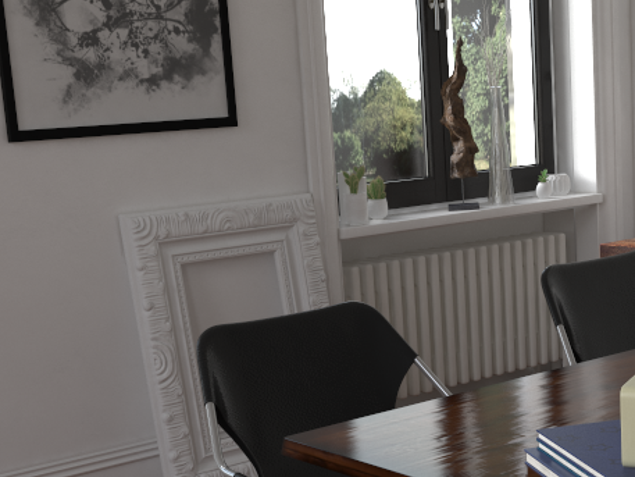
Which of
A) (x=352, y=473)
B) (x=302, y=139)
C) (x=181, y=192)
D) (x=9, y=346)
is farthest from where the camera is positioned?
(x=302, y=139)

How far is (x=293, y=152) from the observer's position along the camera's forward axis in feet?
15.9

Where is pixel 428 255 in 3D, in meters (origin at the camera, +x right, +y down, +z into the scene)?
(0.49, 0.07, 5.46)

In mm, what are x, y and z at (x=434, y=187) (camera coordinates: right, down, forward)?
(529, -230, 5607)

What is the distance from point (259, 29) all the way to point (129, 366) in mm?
1352

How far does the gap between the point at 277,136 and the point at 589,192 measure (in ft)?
6.02

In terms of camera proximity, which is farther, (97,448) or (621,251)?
(621,251)

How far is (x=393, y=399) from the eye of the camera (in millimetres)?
3198

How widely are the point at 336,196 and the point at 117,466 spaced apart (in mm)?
1389

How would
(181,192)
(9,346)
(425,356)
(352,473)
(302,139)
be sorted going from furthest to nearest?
(425,356), (302,139), (181,192), (9,346), (352,473)

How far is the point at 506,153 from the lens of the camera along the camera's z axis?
5575mm

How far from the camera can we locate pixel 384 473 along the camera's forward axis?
211 centimetres

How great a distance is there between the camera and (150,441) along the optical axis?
4.51 meters

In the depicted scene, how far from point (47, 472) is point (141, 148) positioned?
3.91ft

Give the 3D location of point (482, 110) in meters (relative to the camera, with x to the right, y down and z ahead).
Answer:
(0.77, -0.59, 5.79)

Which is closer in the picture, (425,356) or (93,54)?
(93,54)

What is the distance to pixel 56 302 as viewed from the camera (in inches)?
169

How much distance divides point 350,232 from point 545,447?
2.98 m

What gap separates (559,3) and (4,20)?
2.87m

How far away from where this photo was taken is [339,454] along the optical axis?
222 cm

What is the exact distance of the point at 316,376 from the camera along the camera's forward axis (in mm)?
3119

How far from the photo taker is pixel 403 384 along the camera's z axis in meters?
5.37
